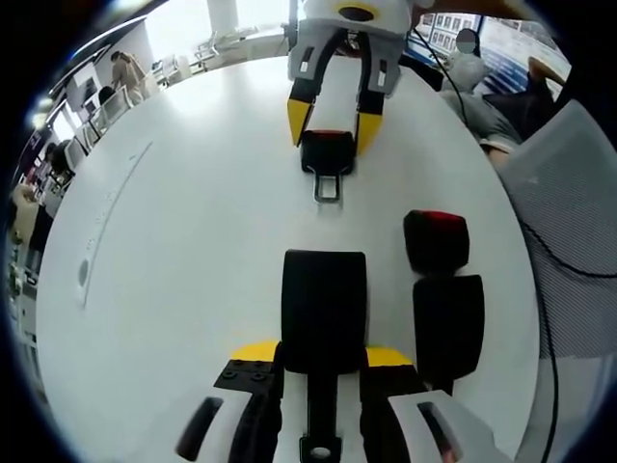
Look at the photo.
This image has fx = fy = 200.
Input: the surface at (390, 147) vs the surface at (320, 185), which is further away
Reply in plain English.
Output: Between the surface at (390, 147) and the surface at (320, 185), the more distant from the lens is the surface at (390, 147).
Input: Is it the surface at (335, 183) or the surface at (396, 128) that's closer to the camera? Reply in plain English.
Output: Weighing the surface at (335, 183) against the surface at (396, 128) for camera distance, the nearer is the surface at (335, 183).
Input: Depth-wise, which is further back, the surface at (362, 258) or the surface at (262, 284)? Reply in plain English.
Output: Checking the surface at (362, 258) against the surface at (262, 284), the farther from the camera turns out to be the surface at (262, 284).
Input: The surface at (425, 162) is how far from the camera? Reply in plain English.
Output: The camera sees the surface at (425, 162) at a depth of 19.5 cm.
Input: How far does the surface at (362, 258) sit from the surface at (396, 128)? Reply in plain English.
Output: Straight-line distance, the surface at (396, 128) to the surface at (362, 258): 20.5 cm.
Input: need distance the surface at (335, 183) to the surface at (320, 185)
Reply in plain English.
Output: distance from the surface at (335, 183) to the surface at (320, 185) is roughly 1.3 cm
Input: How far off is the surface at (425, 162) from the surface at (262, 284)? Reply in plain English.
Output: Measured in 3D, the distance from the surface at (262, 284) to the surface at (425, 162) is 21.0 cm.
